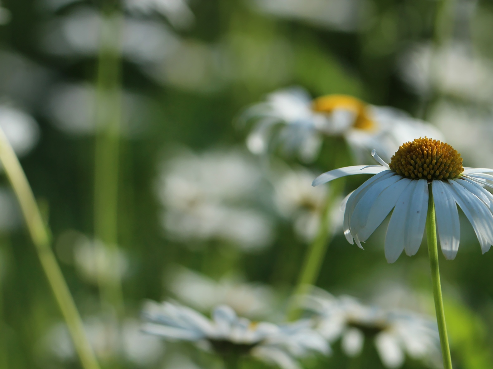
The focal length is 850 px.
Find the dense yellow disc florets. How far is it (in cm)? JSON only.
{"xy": [427, 160], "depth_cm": 19.5}
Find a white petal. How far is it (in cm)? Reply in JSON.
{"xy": [398, 225], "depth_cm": 18.2}
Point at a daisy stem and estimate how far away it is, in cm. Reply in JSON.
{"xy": [315, 252], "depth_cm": 27.2}
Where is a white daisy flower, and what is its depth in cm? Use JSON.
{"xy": [413, 199], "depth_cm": 18.6}
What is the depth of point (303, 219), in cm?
40.4
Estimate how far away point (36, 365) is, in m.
0.381
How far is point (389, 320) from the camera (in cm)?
27.1
